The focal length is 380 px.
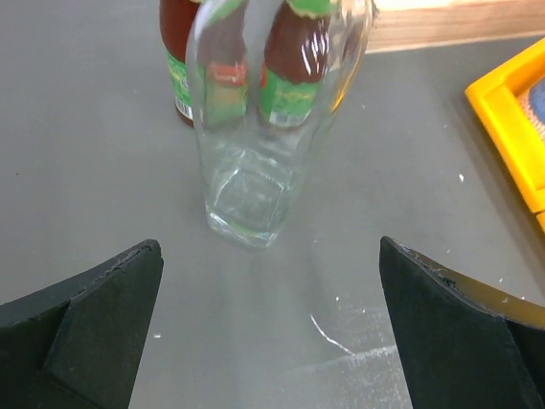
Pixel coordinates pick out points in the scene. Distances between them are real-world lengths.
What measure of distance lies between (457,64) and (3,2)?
0.435 meters

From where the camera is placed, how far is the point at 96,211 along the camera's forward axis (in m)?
0.278

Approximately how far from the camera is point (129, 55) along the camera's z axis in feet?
1.083

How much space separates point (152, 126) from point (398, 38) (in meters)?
0.242

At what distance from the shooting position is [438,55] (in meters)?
0.371

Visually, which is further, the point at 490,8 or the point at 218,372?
the point at 490,8

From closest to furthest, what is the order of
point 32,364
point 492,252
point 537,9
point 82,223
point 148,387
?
point 32,364
point 148,387
point 82,223
point 492,252
point 537,9

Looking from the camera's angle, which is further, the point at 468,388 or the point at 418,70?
the point at 418,70

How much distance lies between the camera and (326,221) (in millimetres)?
297

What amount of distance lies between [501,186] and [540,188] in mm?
39

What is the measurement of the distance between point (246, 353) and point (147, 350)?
0.067m

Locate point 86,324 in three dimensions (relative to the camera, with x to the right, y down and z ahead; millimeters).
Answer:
(-45, 29, 90)

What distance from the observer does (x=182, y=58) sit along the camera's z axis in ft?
0.772

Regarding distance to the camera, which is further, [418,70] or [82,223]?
[418,70]

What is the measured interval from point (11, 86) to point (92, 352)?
1.006 ft

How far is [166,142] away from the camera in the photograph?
0.305 metres

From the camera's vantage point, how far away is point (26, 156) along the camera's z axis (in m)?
0.287

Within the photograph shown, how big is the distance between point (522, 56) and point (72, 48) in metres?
0.380

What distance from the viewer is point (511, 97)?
0.306 metres

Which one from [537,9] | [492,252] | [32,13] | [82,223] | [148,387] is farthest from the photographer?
[537,9]

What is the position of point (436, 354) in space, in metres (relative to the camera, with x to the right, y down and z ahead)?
(0.043, 0.039, 0.098)

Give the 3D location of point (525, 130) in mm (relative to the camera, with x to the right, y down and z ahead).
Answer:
(202, -59, 298)

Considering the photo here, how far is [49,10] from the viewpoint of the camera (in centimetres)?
33.7
